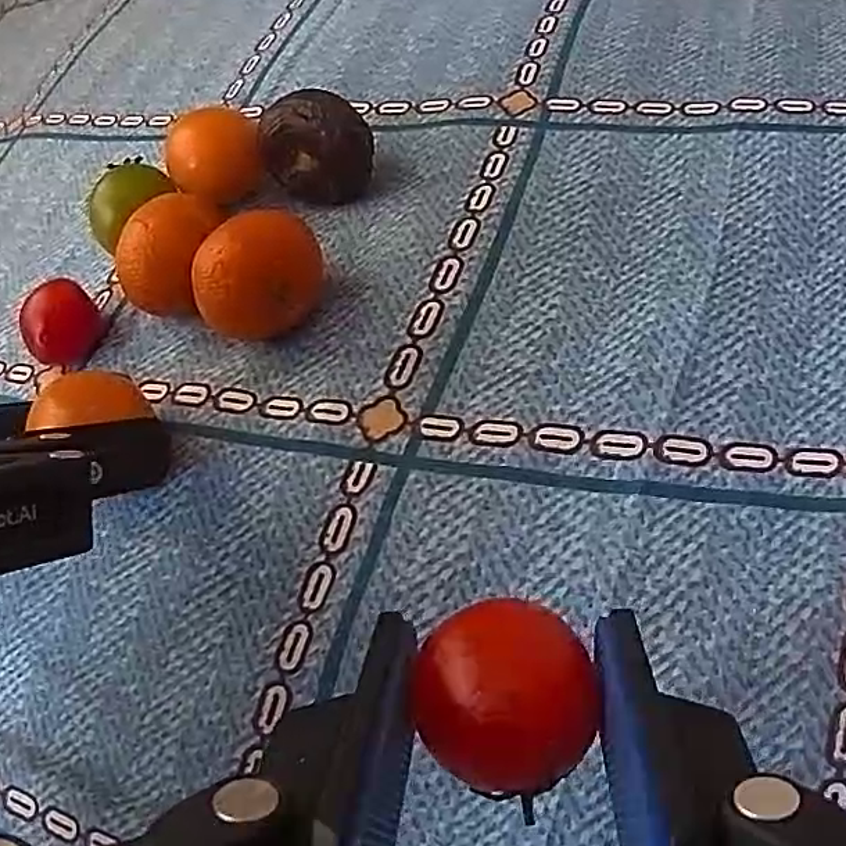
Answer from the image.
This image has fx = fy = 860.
If the gripper were directly over the orange @ [85, 397] but should be over the red tomato @ [504, 695], which way should it shift to correct the error, right or left?

right

Scanning the photo from left to right, which object comes up first: the orange @ [85, 397] or the red tomato @ [504, 695]?

the orange

In a depth visualization where nearer surfaces are drawn brighter, which would appear brighter, the orange @ [85, 397] or the red tomato @ [504, 695]?

the red tomato

A curtain is lowered over the photo from its top edge. Which of the orange @ [85, 397] or the red tomato @ [504, 695] gets covered first?

the orange

